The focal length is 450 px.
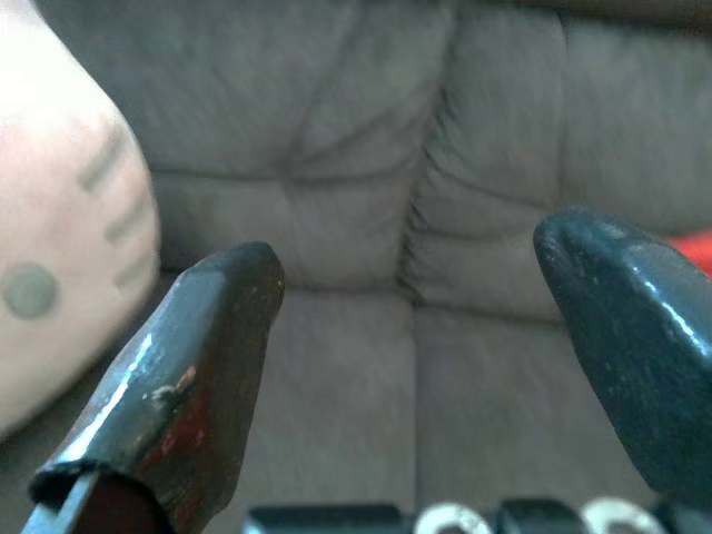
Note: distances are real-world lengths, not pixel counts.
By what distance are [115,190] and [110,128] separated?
1.85 inches

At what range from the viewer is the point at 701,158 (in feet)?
1.447

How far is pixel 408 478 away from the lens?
0.382 m

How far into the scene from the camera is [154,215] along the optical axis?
0.395 meters

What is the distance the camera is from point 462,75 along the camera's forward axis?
45.1 centimetres

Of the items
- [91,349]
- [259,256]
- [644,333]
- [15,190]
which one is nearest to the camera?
[644,333]

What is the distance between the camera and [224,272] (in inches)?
2.91

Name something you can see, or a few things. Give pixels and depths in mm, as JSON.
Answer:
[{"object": "pillow", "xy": [57, 223], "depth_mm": 307}]

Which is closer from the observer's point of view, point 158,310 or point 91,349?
point 158,310

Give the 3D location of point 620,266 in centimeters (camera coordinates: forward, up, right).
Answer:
(7.0, -0.1, 4.2)

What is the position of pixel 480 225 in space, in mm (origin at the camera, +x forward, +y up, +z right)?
(501, 37, 141)

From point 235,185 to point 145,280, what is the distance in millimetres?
141

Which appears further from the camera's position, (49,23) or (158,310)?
(49,23)

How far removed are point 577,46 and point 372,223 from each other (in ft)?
0.887

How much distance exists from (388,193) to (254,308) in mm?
440

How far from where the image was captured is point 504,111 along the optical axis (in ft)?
1.480

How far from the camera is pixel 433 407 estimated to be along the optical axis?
43.5 centimetres

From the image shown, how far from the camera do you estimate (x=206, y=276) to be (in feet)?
0.240
